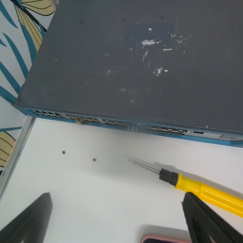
What forward advance puts the fingertips level with the yellow screwdriver near 217,199 (m)?
0.041 meters
What side-to-side motion aligns the claw with the yellow screwdriver near 217,199 (m)?
0.119 meters right
